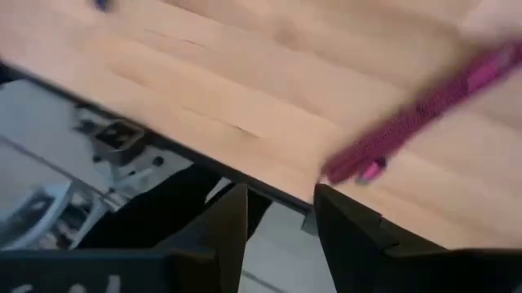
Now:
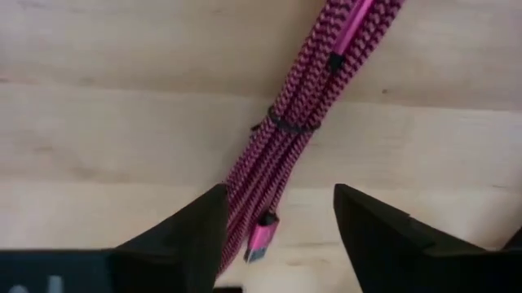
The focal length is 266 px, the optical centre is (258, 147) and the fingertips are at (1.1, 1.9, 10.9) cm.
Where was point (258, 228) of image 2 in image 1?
[372, 165]
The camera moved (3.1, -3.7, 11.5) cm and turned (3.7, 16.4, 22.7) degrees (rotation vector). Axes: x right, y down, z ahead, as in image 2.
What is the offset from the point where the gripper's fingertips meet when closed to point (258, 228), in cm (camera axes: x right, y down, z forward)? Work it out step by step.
In image 1: (372, 165)
Lens distortion: small
Corrected for the turn = (372, 165) rotated by (-3.7, -16.4, -22.7) degrees = (293, 152)
Disparity in y = 152 − 228 = -76 px
Pixels from centre = 152 − 147 = 5 px
Depth = (focal length × move down − pixels from centre × move ahead) ÷ disparity = (266 × (-3.7) − 5 × 11.5) ÷ (-76) = (-984.2 − 57.5) ÷ (-76) = -1041.7 ÷ (-76) = 13.7 cm
Right of the camera = (x − centre x) × depth ÷ focal length = (258 − 258) × 13.7 ÷ 266 = 0.0 cm
Down from the camera = (y − centre y) × depth ÷ focal length = (228 − 147) × 13.7 ÷ 266 = 4.2 cm
Offset = (right, down, depth) − fingertips = (0.0, 4.2, 13.7) − (1.1, 1.9, 10.9) = (-1.1, 2.3, 2.8) cm
Between the fingers? no
